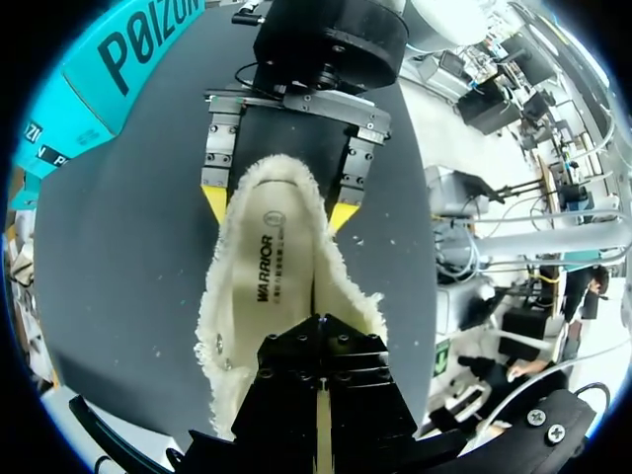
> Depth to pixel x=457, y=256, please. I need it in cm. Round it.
83 centimetres.
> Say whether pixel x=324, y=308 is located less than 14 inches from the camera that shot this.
Yes.
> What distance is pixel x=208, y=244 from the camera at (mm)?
164 millimetres.
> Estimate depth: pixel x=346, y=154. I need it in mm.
145 millimetres.
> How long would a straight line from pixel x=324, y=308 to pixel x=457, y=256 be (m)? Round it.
0.94 metres.
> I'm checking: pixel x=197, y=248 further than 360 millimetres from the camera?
No.
